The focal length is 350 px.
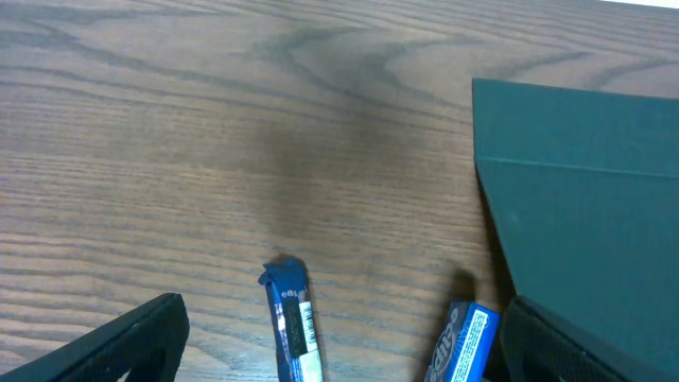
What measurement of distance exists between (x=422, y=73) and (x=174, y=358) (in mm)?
285

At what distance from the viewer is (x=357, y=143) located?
0.927ft

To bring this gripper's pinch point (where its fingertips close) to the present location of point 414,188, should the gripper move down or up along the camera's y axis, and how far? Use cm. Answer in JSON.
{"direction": "up", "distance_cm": 3.7}

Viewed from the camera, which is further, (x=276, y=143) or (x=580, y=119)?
(x=580, y=119)

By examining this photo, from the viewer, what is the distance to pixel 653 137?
0.998ft

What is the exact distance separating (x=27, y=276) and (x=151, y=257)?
83 mm

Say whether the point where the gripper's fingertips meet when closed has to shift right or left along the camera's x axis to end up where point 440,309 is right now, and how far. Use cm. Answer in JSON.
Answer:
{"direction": "right", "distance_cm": 7.3}

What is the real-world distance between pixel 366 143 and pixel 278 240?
0.10 meters

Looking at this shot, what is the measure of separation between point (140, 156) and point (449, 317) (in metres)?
0.26

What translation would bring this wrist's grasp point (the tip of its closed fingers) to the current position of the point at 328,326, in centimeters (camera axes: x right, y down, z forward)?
(-1.0, 6.2, 15.0)

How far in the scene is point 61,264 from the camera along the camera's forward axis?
242 millimetres

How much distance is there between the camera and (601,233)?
0.813ft

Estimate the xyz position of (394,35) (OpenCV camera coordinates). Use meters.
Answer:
(0.046, -0.142, 0.312)

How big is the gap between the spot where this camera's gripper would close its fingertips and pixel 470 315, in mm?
153

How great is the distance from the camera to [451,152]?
0.29 meters

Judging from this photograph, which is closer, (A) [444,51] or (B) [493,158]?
(B) [493,158]

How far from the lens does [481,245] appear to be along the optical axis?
0.27 meters

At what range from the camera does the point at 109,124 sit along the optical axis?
271mm

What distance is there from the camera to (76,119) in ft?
0.89

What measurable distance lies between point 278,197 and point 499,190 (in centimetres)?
17.1

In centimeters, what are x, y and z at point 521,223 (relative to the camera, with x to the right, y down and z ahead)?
(12.8, 2.2, 24.6)

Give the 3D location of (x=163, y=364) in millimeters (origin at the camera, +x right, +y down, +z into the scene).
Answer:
(-44, 43, 85)

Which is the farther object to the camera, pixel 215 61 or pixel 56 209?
pixel 215 61

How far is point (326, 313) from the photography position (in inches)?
9.74

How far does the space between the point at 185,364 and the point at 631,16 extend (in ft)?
1.65
